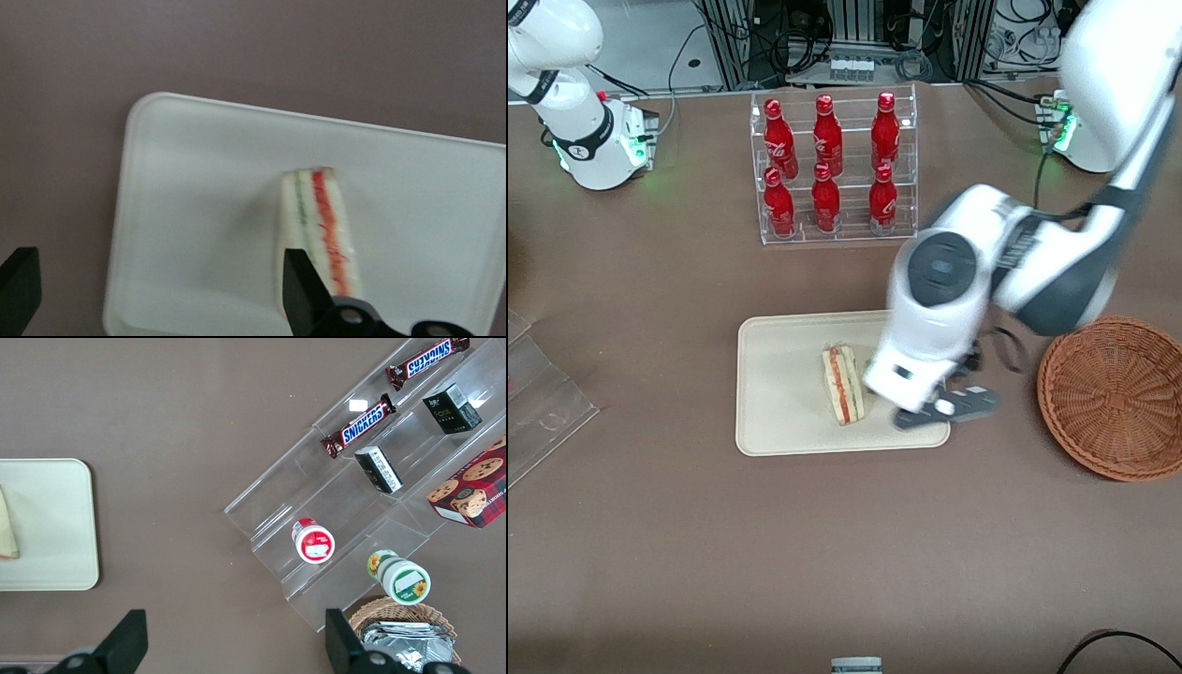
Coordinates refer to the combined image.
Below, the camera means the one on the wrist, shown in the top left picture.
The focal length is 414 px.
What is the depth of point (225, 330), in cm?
41.9
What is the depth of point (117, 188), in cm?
39.8
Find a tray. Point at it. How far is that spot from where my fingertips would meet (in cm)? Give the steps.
Where the fingertips would meet: pixel (165, 253), depth ≈ 16.3 cm
Tray: pixel (194, 211), depth ≈ 39.9 cm
Forward = object depth - fingertip depth = 39.9 - 16.3 = 23.6 cm
Right of the fingertips ≈ 1.1 cm
Down from the fingertips ≈ 3.4 cm
Total distance = sqrt(forward^2 + right^2 + down^2) = sqrt(23.6^2 + 1.1^2 + 3.4^2) = 23.9 cm
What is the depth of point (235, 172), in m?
0.391
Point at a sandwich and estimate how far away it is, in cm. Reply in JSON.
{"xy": [325, 222], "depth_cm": 35.6}
